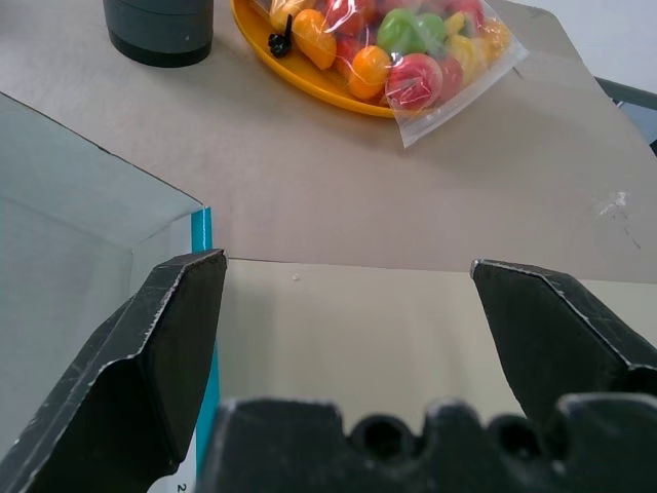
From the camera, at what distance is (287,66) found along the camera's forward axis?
0.313 meters

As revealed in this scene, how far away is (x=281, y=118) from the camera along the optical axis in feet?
0.961

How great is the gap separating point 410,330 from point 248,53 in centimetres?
25.2

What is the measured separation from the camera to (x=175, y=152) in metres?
0.245

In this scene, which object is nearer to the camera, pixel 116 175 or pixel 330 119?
pixel 116 175

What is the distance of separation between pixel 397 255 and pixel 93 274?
163mm

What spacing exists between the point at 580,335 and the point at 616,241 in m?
0.308

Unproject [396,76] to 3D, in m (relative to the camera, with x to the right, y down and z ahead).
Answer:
(0.051, -0.120, 0.285)

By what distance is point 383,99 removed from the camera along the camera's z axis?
30.4cm

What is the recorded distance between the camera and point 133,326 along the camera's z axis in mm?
62

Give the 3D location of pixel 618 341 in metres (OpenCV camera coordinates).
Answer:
(0.045, 0.014, 0.061)

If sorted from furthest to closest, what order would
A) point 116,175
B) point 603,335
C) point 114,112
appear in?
point 114,112, point 116,175, point 603,335

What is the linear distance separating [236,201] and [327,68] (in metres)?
0.148

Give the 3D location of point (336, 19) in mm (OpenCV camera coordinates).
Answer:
(8, -164, 291)

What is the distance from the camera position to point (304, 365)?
7.49 inches

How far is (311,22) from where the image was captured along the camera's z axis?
292 mm

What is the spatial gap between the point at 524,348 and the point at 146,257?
0.169m

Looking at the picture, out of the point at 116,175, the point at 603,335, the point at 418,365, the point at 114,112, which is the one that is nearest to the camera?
the point at 603,335

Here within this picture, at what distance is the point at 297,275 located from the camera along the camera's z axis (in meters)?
0.219

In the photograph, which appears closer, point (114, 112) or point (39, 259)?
point (39, 259)

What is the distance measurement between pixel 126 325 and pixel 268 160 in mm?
213

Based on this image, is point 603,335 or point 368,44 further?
point 368,44

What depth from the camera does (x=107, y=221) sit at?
0.187 metres
